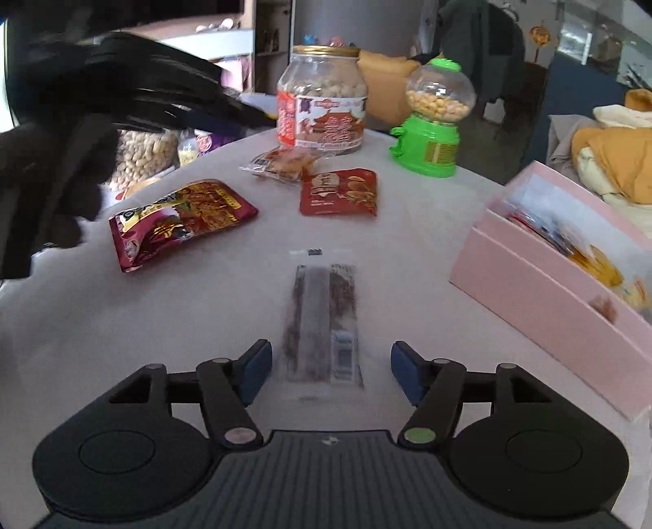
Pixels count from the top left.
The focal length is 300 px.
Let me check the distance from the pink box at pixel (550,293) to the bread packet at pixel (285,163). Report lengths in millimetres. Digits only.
264
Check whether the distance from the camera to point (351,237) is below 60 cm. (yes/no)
Yes.
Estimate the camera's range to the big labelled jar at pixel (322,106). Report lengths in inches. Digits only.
12.5
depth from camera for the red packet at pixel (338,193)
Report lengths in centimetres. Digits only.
26.9
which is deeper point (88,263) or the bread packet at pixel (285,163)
bread packet at pixel (285,163)
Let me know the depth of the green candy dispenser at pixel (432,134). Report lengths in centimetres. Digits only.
32.5
